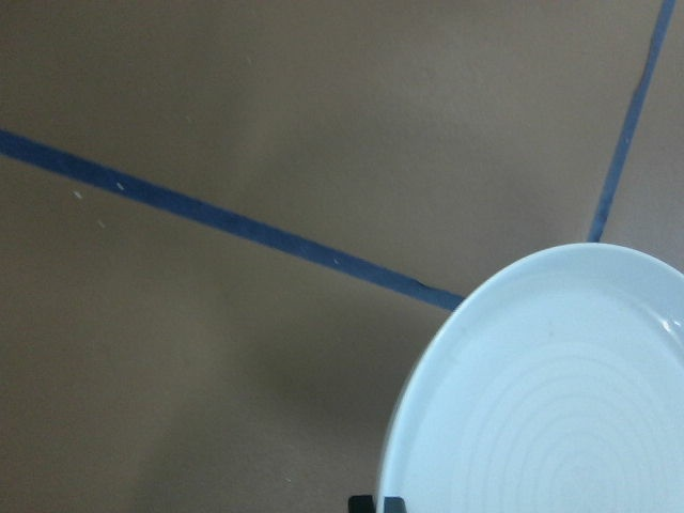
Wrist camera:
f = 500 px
Q: For the point at (58, 469) and the point at (405, 347), whose distance to the camera is larger? Answer in a sentence.
A: In terms of distance to the camera, between the point at (58, 469) and the point at (405, 347) the larger belongs to the point at (405, 347).
Q: How far back from the lens is the point at (384, 491)? Answer in a sentence.
A: The camera depth at the point at (384, 491) is 165 millimeters.
Q: From the camera, how far is the point at (74, 90)? Answer in a sentence.
A: The image puts the point at (74, 90) at a depth of 202 millimeters.
Q: Figure out whether the point at (264, 255) or the point at (600, 221) is nearer the camera. Answer in a sentence.
A: Checking the point at (600, 221) against the point at (264, 255), the one with less depth is the point at (264, 255).
Q: From where this photo was taken, how far away is the point at (68, 164)? Answer in a sentence.
A: The camera's distance to the point at (68, 164) comes out to 202 millimeters.
Q: I'm wondering how far the point at (58, 469) is from the point at (405, 347). Answer in a sentence.
A: The straight-line distance between the point at (405, 347) and the point at (58, 469) is 165 millimeters.
Q: Give an estimate of the distance between the point at (264, 255) and the point at (68, 164). Answer in a sentence.
A: The point at (68, 164) lies at a distance from the point at (264, 255) of about 88 millimeters.
